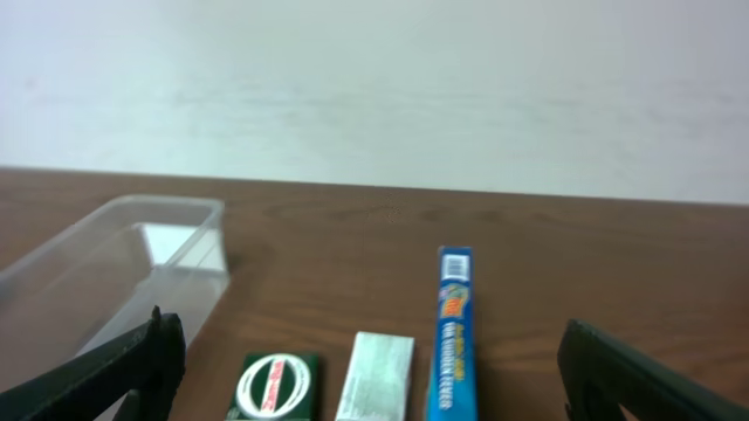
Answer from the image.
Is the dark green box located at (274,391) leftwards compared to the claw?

Yes

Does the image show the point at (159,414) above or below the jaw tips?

Below

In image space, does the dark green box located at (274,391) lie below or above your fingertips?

Below

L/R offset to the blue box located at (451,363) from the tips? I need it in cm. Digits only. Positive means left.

-4.6

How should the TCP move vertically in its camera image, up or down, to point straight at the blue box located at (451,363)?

down

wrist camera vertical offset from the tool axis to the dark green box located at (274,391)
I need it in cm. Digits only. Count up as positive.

-17.9

